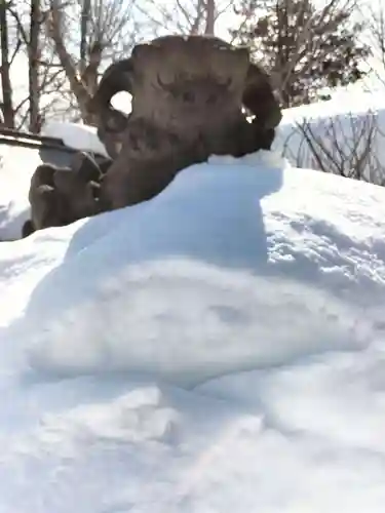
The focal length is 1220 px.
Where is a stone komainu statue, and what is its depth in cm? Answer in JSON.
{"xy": [159, 126], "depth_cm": 365.8}
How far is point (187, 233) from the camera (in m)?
3.041
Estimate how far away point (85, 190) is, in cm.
397.8
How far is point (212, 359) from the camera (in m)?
2.874
